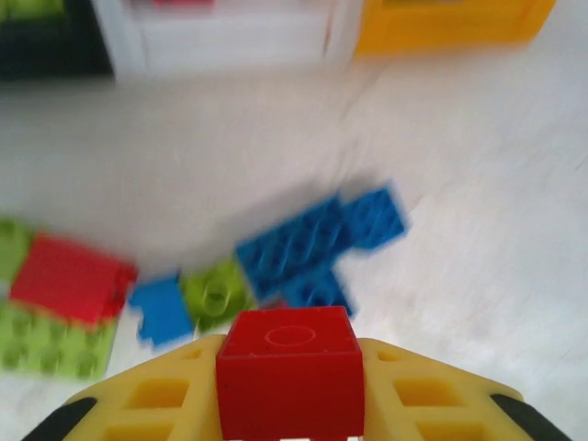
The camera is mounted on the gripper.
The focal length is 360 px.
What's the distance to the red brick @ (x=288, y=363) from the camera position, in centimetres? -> It's about 7.2 centimetres away.
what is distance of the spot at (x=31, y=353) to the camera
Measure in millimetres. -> Approximately 172 millimetres.
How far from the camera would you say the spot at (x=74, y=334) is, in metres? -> Looks like 0.176 metres.
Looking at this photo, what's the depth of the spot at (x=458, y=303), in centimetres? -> About 23.2 centimetres from the camera.
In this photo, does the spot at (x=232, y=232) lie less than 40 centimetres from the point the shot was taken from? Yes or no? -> Yes
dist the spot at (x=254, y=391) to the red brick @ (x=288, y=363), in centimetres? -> About 0.9 centimetres, straight-line.
